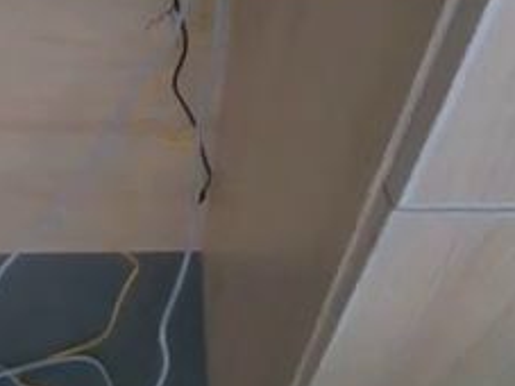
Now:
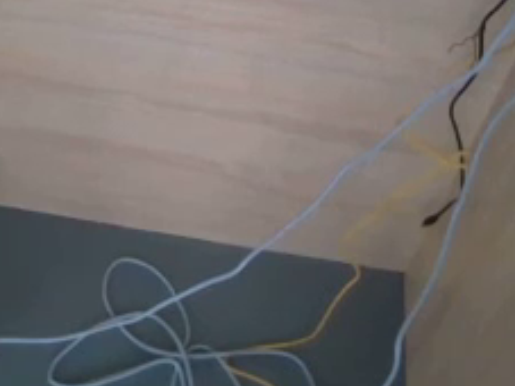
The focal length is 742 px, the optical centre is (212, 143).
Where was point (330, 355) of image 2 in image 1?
[121, 350]
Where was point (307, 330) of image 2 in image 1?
[101, 328]
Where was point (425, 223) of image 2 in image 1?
[200, 201]
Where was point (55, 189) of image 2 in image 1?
out of view
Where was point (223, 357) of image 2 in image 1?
[15, 374]
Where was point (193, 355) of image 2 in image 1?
out of view
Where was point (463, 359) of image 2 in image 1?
[226, 338]
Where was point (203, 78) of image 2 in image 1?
out of view
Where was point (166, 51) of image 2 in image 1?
out of view
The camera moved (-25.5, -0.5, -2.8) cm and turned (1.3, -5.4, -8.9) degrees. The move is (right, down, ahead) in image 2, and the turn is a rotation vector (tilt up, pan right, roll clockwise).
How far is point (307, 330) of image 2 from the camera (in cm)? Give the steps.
In image 1: (101, 328)
Lens distortion: small
Without the rotation = (101, 328) rotated by (-1.3, 5.4, 8.9) degrees = (143, 330)
Parallax in x = 143 - 307 = -164 px
Pixels from centre = 143 - 212 = -69 px
Depth = (focal length × move right - pixels from centre × move ahead) / parallax = (742 × (-25.5) - (-69) × (-2.8)) / (-164) = (-18921 - 193.2) / (-164) = -19114.2 / (-164) = 116.6 cm
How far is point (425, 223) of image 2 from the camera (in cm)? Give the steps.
In image 1: (200, 201)
Lens distortion: small
Without the rotation = (200, 201) rotated by (-1.3, 5.4, 8.9) degrees = (260, 221)
Parallax in x = 260 - 425 = -165 px
Pixels from centre = 260 - 212 = 48 px
Depth = (focal length × move right - pixels from centre × move ahead) / parallax = (742 × (-25.5) - 48 × (-2.8)) / (-165) = (-18921 - (-134.4)) / (-165) = -18786.6 / (-165) = 113.9 cm
